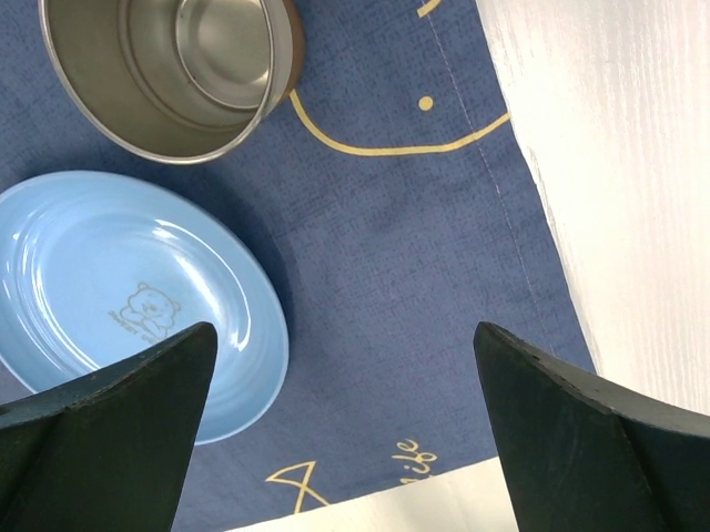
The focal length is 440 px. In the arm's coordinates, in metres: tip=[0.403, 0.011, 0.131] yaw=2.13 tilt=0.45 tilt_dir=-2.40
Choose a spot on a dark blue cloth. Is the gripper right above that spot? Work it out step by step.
Dark blue cloth: pixel (388, 248)
Where the gripper would land: (363, 225)
Offset right in the image ≈ 0.014 m
Offset up in the image ≈ -0.013 m
Image right, in the arm's axes = (cos(yaw), sin(yaw)) = (cos(2.13), sin(2.13)) = (-0.531, 0.848)
Image up, in the arm's axes = (-sin(yaw), cos(yaw)) = (-0.848, -0.531)
Move = offset right × image right + offset up × image up = 0.014 × (-0.531, 0.848) + (-0.013) × (-0.848, -0.531) = (0.004, 0.019) m
New position = tip + move = (0.403, 0.011) + (0.004, 0.019) = (0.407, 0.030) m
Distance to move = √(0.004² + 0.019²) = 0.019 m
Lined up (within 0.02 m)? 0.019 < 0.02, so yes
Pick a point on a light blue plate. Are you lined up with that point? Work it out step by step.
Light blue plate: pixel (114, 263)
Where the gripper would land: (363, 225)
Offset right in the image ≈ -0.156 m
Offset up in the image ≈ -0.030 m
Image right, in the arm's axes = (cos(yaw), sin(yaw)) = (cos(2.13), sin(2.13)) = (-0.531, 0.848)
Image up, in the arm's axes = (-sin(yaw), cos(yaw)) = (-0.848, -0.531)
Move = offset right × image right + offset up × image up = -0.156 × (-0.531, 0.848) + (-0.030) × (-0.848, -0.531) = (0.108, -0.116) m
New position = tip + move = (0.403, 0.011) + (0.108, -0.116) = (0.511, -0.105) m
Distance to move = √(0.108² + (-0.116)²) = 0.158 m
Lined up (within 0.02 m)? 0.158 ≥ 0.02, so no
